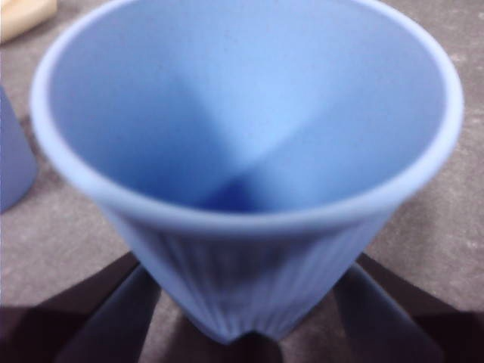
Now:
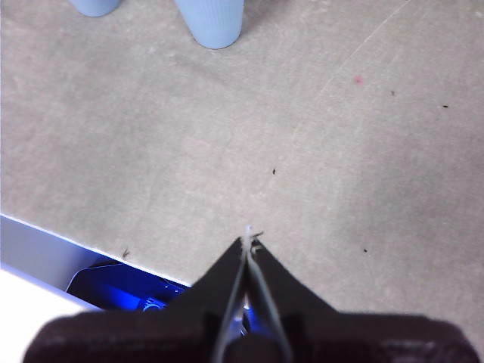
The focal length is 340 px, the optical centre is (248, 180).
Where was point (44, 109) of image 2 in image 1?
out of view
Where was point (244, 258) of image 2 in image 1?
on the gripper
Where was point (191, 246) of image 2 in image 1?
out of view
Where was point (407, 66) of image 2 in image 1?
out of view
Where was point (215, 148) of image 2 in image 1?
out of view
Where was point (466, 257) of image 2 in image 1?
out of view
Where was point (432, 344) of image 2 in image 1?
on the gripper
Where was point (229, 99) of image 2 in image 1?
out of view
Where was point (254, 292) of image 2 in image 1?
on the gripper
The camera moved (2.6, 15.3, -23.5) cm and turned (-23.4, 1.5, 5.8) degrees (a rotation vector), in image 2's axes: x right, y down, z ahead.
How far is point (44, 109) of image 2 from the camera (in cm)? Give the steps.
Match in image 1: out of view, so can't triangulate
Estimated depth ≈ 37.0 cm
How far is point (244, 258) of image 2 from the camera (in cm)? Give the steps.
Match in image 1: it moves with the camera, so can't triangulate
Estimated depth ≈ 11.1 cm
